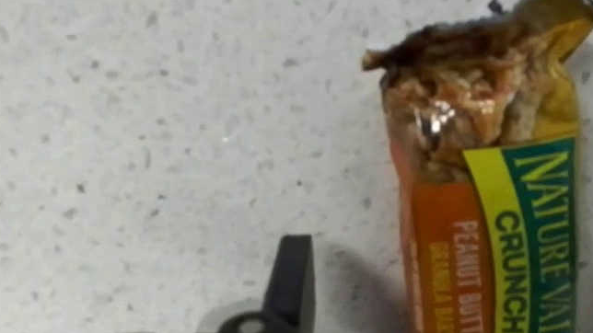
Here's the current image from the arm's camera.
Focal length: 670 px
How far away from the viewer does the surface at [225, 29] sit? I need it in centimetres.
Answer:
16.0 cm
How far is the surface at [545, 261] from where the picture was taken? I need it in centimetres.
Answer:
14.5 cm
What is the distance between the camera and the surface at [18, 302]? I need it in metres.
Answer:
0.185 m
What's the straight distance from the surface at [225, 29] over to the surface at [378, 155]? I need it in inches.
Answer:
1.9 in
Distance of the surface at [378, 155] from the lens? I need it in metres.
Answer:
0.167 m
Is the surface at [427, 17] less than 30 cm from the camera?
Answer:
yep
